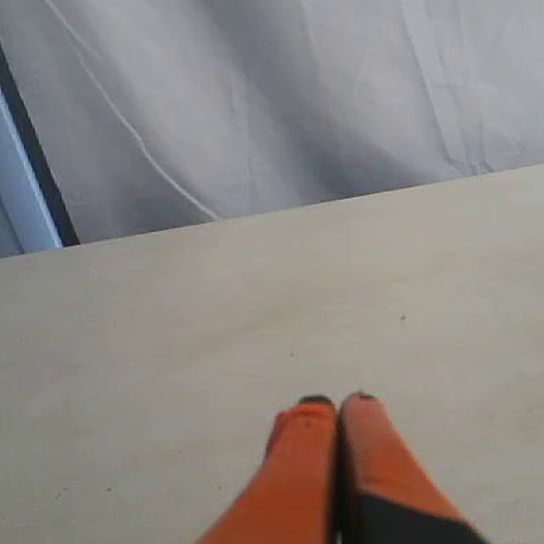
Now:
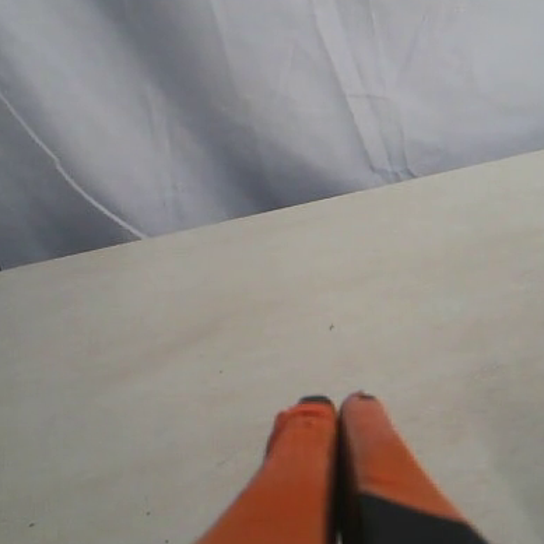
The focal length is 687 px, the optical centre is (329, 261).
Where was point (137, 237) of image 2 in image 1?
[212, 218]
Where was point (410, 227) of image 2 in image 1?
[486, 221]
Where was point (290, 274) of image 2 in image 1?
[362, 263]
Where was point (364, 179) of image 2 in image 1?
[440, 171]
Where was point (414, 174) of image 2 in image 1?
[492, 167]
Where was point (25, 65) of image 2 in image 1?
[116, 45]
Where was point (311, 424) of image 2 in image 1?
on the gripper
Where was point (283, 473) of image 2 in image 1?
on the gripper
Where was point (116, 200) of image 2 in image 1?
[194, 181]
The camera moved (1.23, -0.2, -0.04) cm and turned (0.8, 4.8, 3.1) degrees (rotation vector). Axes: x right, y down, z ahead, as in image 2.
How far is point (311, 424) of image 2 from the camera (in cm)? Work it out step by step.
Match in image 1: it moves with the camera, so can't triangulate
Depth by eye ≈ 10.3 cm
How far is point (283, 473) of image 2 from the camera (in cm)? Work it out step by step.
Match in image 1: it moves with the camera, so can't triangulate
Depth by eye ≈ 8.9 cm
